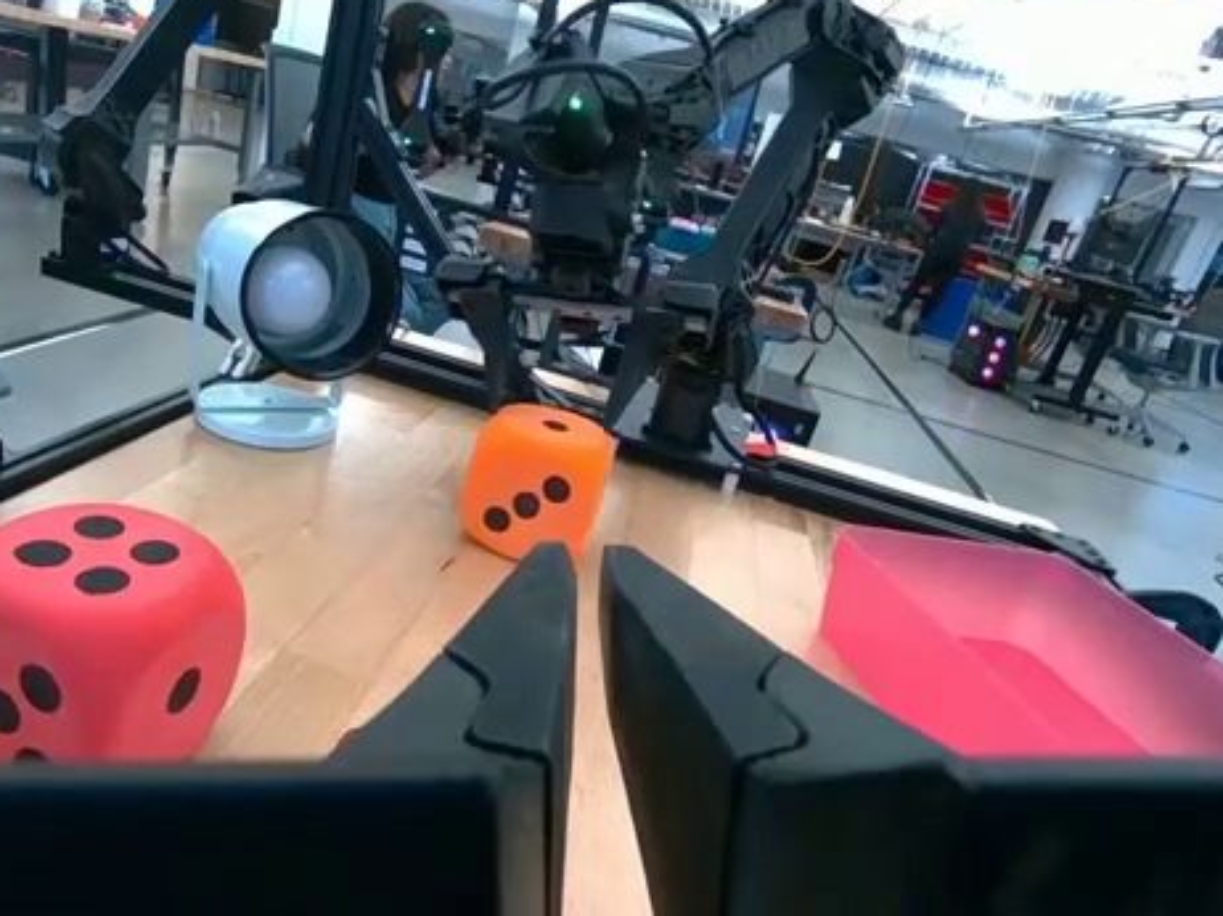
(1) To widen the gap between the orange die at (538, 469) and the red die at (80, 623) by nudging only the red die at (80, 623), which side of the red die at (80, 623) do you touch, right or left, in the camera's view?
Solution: right
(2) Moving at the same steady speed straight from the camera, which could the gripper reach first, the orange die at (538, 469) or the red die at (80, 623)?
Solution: the red die
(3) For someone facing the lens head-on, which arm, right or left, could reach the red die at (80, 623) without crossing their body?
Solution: right
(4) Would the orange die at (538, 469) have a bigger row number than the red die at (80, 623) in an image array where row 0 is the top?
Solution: no
